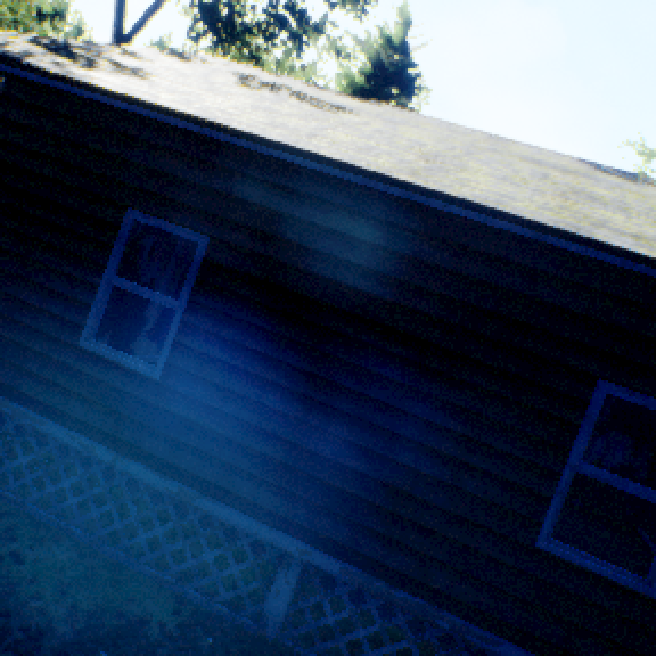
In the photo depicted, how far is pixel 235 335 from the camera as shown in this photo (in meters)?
7.41

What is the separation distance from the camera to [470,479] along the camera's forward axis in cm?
684

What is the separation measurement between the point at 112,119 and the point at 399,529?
5.24m

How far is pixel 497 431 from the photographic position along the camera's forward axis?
680cm

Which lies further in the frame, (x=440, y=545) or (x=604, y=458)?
(x=604, y=458)

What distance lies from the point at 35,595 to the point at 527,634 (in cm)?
439

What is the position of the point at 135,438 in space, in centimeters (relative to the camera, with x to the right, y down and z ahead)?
(-204, 116, 763)

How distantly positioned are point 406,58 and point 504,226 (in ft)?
95.9

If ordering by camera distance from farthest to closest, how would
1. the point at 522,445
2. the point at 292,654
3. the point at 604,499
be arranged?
the point at 604,499 > the point at 292,654 > the point at 522,445

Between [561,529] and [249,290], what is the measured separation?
27.1ft

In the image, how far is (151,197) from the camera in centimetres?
769

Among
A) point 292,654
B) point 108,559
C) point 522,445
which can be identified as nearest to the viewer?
point 522,445

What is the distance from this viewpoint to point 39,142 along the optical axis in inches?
316

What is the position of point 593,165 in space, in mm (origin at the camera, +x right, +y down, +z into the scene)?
(4056, -2520, 11377)

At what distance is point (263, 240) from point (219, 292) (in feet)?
2.31

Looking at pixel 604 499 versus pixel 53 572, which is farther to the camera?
pixel 604 499

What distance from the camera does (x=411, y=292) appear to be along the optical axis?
7.02 metres

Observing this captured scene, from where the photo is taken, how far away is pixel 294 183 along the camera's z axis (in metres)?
7.33

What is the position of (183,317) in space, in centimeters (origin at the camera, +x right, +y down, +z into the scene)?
(-153, -11, 755)

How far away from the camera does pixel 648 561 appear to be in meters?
13.0

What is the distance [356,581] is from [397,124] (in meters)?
5.95

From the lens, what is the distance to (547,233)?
5557 mm

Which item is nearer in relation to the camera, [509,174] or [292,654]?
[292,654]
